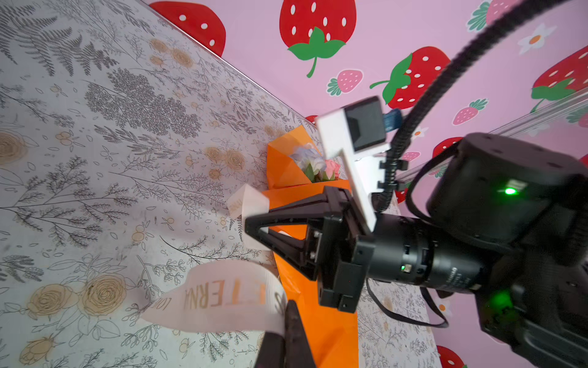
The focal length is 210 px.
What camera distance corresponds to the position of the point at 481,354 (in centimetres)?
60.3

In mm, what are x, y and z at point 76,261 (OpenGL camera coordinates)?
(-228, -69, -223)

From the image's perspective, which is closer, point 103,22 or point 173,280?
point 173,280

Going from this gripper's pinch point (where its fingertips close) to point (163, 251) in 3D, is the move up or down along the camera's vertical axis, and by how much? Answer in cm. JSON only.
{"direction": "down", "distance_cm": 2.3}

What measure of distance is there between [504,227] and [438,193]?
0.041m

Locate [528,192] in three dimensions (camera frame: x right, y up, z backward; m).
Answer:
(0.138, 0.001, -0.117)

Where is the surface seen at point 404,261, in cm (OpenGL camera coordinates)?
(9.6, -5.2, -16.6)

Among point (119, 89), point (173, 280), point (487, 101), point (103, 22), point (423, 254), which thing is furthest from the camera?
point (487, 101)

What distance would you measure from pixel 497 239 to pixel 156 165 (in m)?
0.385

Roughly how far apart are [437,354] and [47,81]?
3.435 ft

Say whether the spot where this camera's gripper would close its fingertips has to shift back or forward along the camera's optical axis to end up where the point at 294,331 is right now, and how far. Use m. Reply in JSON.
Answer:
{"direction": "back", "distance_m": 0.021}

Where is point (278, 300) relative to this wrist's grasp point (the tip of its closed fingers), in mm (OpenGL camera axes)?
(-2, 8, 6)

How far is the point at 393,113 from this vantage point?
0.501 ft

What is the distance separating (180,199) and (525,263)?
37.0 centimetres

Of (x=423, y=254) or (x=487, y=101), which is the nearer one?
(x=423, y=254)

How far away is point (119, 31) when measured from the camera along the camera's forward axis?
0.351m

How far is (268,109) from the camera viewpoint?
20.93 inches

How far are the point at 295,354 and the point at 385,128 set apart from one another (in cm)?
13.8

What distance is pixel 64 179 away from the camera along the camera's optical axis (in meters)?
0.240

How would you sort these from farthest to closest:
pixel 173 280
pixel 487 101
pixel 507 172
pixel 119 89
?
pixel 487 101 > pixel 119 89 > pixel 173 280 > pixel 507 172

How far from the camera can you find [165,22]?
42.1 cm

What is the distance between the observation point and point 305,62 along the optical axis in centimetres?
52.9

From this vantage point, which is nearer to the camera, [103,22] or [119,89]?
[119,89]

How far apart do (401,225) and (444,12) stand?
1.753 feet

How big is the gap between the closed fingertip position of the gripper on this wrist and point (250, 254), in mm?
271

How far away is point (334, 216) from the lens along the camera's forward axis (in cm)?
16.4

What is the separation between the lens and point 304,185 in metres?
0.433
